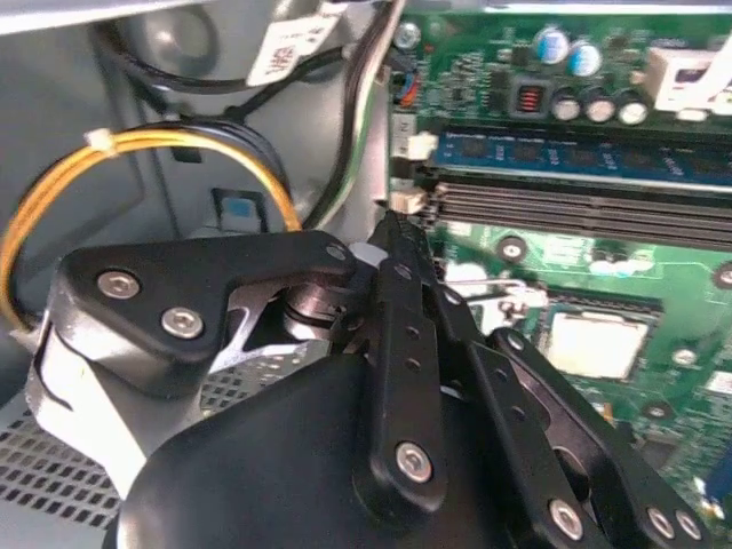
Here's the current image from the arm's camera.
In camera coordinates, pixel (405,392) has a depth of seventy-seven millimetres.
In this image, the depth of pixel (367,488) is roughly sixty-two millimetres.
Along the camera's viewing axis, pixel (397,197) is one hundred fifty-three millimetres out.
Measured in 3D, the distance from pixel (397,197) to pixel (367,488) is one hundred seven millimetres.
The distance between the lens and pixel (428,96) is one hundred fifty millimetres.
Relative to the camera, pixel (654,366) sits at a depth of one hundred eighty-eight millimetres.
